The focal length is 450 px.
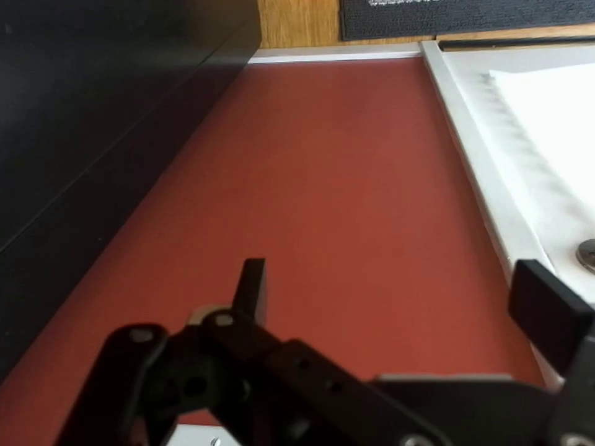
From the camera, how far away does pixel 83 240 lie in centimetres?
45.7

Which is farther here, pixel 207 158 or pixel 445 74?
pixel 445 74

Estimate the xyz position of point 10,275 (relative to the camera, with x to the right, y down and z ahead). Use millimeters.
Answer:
(-221, 40, 353)

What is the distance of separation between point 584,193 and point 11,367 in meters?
0.64

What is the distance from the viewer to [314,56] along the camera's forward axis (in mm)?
1202

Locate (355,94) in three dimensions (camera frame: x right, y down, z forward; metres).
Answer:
(0.119, -0.264, 0.934)

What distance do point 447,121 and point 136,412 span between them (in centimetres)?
77.6

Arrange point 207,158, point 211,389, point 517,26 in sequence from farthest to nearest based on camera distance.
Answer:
point 517,26 → point 207,158 → point 211,389

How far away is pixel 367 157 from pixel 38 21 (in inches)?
17.11

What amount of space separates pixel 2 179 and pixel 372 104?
66.9 cm

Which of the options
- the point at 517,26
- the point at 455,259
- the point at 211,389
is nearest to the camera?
the point at 211,389

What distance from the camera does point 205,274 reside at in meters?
0.48

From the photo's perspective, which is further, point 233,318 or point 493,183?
point 493,183

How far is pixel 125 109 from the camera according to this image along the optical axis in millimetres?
549

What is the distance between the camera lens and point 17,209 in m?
0.37

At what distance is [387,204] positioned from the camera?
0.56 metres

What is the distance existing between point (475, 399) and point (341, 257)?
1.292 feet

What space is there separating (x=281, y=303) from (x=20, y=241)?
0.23 m

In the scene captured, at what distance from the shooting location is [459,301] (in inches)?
16.41

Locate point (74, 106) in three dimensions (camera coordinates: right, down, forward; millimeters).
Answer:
(-219, -115, 450)

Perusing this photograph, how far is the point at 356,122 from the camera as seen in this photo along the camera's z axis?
2.639ft

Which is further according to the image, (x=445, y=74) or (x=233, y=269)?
(x=445, y=74)

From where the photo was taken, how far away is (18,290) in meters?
0.36
